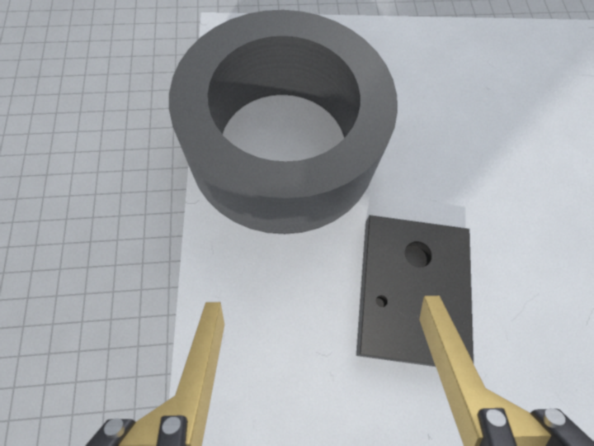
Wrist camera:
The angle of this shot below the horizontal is 69°.
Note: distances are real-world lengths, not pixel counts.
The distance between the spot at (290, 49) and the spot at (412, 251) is 0.130m.
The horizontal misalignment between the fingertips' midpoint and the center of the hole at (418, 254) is 0.069m.
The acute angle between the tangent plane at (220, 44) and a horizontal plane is 0°.
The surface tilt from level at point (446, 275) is 0°.
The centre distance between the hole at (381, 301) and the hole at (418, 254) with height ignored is 0.033m.
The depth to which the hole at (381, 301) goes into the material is 0.009m.
